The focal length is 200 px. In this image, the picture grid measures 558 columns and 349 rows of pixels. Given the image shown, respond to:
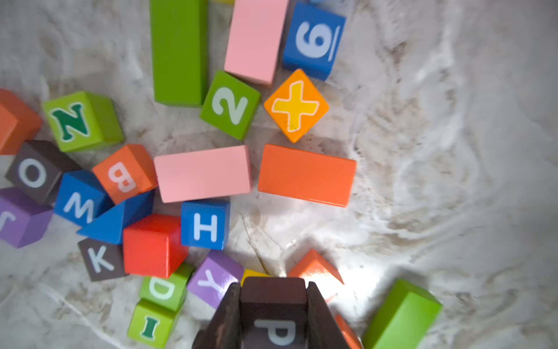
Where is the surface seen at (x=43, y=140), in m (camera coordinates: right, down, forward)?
(-0.160, -0.026, 0.135)

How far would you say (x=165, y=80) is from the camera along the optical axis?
115 mm

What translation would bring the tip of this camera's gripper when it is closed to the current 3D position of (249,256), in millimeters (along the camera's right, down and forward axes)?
(-20, 4, 55)

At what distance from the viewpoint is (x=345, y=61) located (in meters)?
0.125

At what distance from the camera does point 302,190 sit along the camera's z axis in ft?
0.410

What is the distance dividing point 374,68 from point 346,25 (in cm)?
3.1

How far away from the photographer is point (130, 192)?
128 mm

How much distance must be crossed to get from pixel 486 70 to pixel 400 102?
0.055 m

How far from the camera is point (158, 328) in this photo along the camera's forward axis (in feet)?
0.465

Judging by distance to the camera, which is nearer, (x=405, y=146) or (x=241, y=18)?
(x=241, y=18)

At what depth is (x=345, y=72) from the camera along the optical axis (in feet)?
0.414

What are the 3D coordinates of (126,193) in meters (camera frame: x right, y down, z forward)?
(-0.098, 0.008, 0.128)

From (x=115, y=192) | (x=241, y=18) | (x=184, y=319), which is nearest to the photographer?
(x=241, y=18)

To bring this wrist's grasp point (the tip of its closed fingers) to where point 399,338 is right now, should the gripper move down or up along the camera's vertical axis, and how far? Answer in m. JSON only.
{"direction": "down", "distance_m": 0.058}

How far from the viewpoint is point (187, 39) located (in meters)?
0.111

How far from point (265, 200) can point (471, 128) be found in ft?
0.480

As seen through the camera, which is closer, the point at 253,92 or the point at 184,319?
the point at 253,92

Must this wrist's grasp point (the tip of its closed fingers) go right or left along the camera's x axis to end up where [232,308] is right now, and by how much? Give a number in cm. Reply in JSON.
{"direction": "left", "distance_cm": 1.7}

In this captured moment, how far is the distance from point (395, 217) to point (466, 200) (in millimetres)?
50

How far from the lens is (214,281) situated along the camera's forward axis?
136mm

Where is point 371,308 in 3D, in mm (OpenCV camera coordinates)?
(76, 96, 156)

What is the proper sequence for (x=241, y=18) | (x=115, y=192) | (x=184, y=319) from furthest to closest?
(x=184, y=319) > (x=115, y=192) > (x=241, y=18)

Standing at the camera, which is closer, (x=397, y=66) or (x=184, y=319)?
(x=397, y=66)

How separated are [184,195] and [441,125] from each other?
0.575 ft

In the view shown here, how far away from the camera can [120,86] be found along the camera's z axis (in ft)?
0.428

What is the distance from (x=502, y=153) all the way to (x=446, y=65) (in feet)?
0.226

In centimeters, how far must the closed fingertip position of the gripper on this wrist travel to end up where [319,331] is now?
3.4
